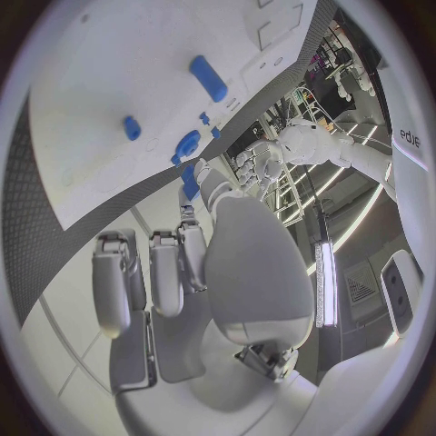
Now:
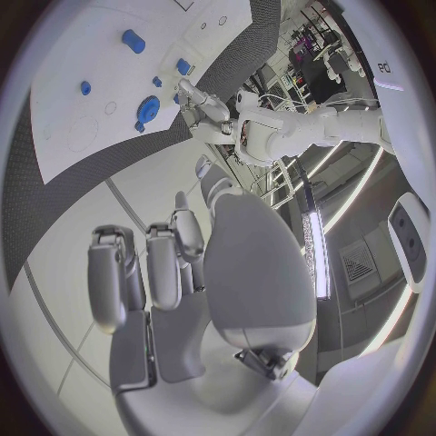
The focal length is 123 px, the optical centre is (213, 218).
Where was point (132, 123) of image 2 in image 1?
[168, 157]
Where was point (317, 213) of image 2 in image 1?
[329, 243]
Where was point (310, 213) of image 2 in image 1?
[322, 243]
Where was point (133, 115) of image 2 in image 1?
[172, 150]
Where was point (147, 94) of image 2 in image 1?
[191, 128]
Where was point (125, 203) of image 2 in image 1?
[138, 216]
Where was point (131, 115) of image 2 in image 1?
[170, 150]
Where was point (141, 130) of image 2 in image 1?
[176, 163]
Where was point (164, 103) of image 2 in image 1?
[202, 135]
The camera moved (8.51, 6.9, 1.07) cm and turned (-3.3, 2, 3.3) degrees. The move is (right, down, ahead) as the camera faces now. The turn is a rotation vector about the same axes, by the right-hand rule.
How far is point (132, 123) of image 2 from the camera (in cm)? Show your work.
Same point in image 1: (168, 157)
Lens distortion: too large to triangulate
Depth ≈ 22.6 cm
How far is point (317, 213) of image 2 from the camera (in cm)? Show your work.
Same point in image 1: (329, 243)
Lens distortion: too large to triangulate
Depth ≈ 50.8 cm
